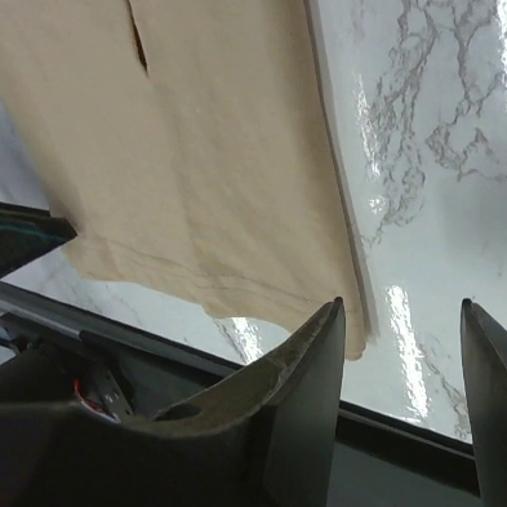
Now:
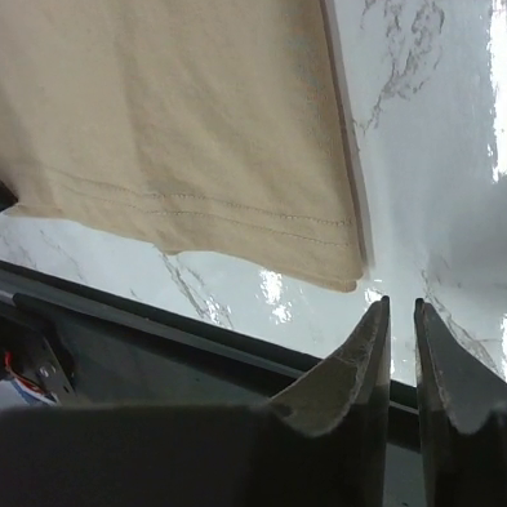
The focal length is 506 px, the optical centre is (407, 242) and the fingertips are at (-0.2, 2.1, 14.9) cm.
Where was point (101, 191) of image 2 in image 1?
[160, 265]
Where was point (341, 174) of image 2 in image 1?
[352, 274]
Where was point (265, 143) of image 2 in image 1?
[290, 245]
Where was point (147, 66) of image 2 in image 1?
[198, 182]
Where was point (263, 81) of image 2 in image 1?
[290, 203]
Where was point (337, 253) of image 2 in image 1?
[346, 332]
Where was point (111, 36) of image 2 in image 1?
[169, 158]
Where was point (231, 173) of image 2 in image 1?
[264, 263]
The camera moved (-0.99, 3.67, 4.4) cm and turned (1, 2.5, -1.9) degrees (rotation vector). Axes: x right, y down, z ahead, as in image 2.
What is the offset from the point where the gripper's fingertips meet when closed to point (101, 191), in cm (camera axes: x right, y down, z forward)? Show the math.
In image 1: (160, 265)
Lens distortion: small
Without the rotation = (160, 265) rotated by (-1, -2.5, 1.9) degrees = (131, 266)
Parallax in y = 266 − 191 = 75 px
Pixels from centre = 266 − 242 = 24 px
Depth = (focal length × move down − pixels from centre × move ahead) / parallax = (506 × 3.67 − 24 × 4.4) / 75 = (1857.02 − 105.6) / 75 = 1751.42 / 75 = 23.4 cm
Right of the camera ≈ -14.4 cm
Down from the camera ≈ -2.4 cm
Offset = (right, down, depth) − fingertips = (-14.4, -2.4, 23.4) − (-0.2, 2.1, 14.9) = (-14.2, -4.5, 8.5) cm
Is that point where the fingertips would close? no
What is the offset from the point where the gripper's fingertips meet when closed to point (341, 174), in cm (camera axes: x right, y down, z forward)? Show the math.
In image 1: (352, 274)
Lens distortion: small
Without the rotation = (352, 274) rotated by (-1, -2.5, 1.9) degrees = (328, 281)
Parallax in y = 281 − 174 = 107 px
Pixels from centre = 281 − 242 = 39 px
Depth = (focal length × move down − pixels from centre × move ahead) / parallax = (506 × 3.67 − 39 × 4.4) / 107 = (1857.02 − 171.6) / 107 = 1685.42 / 107 = 15.8 cm
Right of the camera = (x − centre x) × depth / focal length = (341 − 407) × 15.8 / 506 = -2.1 cm
Down from the camera = (y − centre y) × depth / focal length = (174 − 242) × 15.8 / 506 = -2.1 cm
Offset = (right, down, depth) − fingertips = (-2.1, -2.1, 15.8) − (-0.2, 2.1, 14.9) = (-1.9, -4.2, 0.9) cm
Is that point where the fingertips would close? no
